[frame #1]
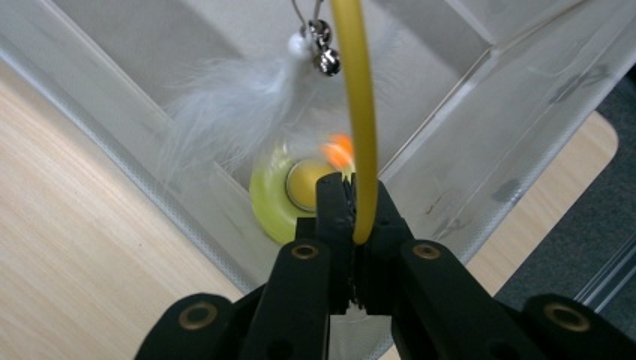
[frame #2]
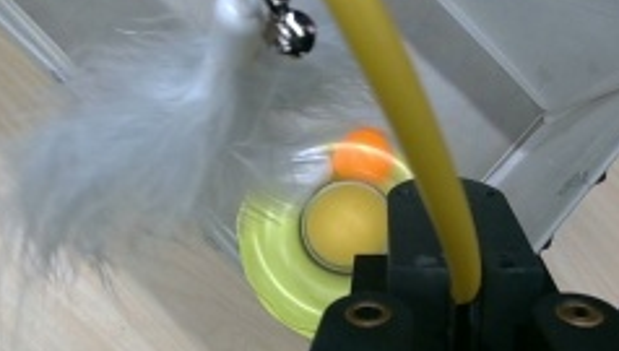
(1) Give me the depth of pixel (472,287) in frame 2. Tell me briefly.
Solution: I'd say 78 millimetres.
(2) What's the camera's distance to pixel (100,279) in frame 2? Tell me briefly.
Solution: Somewhere near 455 millimetres.
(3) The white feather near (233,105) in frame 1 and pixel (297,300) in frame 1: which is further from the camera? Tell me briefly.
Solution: Looks like the white feather near (233,105) in frame 1.
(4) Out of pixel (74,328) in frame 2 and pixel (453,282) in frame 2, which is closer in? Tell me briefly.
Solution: Pixel (453,282) in frame 2 is closer to the camera.
